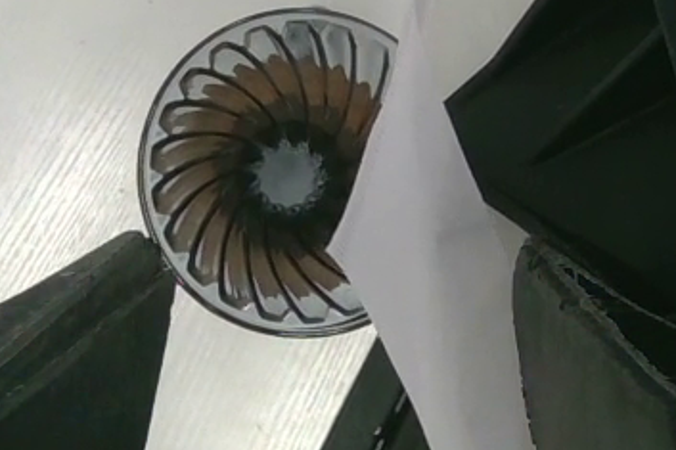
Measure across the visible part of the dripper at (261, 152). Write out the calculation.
Real size ≈ 10.5 cm
Edge pixels: (244, 325), (276, 13)
Size in the image = √((276 - 244)² + (325 - 13)²) = 314 px
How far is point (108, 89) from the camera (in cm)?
42.5
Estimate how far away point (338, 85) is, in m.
0.312
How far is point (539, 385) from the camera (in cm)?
12.5
